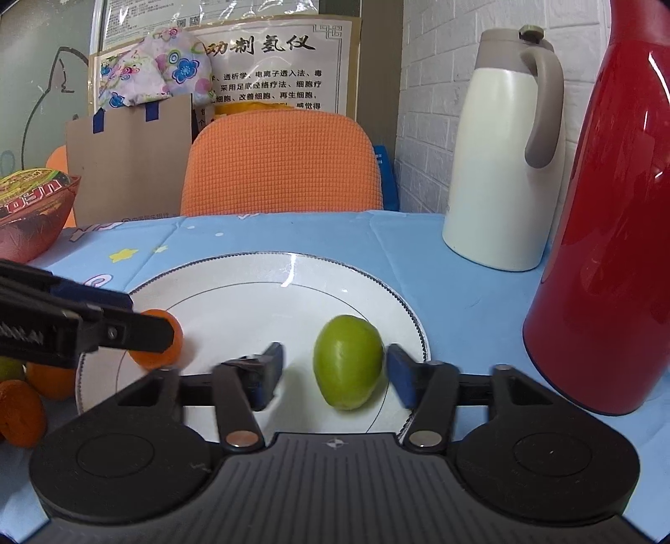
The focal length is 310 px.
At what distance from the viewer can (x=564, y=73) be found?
236mm

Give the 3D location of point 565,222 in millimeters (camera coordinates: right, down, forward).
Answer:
(153, -34, 167)

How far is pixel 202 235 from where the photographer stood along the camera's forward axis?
0.36 meters

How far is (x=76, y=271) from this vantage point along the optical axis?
0.892 ft

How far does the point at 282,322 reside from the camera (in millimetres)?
214

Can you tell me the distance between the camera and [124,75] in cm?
59.9

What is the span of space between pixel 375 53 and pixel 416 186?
1.499 feet

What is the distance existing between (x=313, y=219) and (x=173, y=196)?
0.54m

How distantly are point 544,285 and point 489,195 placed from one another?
0.402ft

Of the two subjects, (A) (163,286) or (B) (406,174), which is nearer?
(A) (163,286)

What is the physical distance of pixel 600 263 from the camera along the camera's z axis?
13.3 cm

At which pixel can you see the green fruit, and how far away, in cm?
(349, 362), 14.0 cm

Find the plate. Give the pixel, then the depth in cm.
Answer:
[268, 268], 24.7 cm

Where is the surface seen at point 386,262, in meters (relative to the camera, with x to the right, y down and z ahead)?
(0.049, -0.011, 0.311)

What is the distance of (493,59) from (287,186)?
14.82 inches

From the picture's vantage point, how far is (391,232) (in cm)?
37.5

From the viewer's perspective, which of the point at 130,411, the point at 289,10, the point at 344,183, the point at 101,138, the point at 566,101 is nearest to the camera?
the point at 130,411

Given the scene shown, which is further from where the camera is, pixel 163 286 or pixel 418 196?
pixel 418 196

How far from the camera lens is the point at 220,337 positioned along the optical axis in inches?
7.79
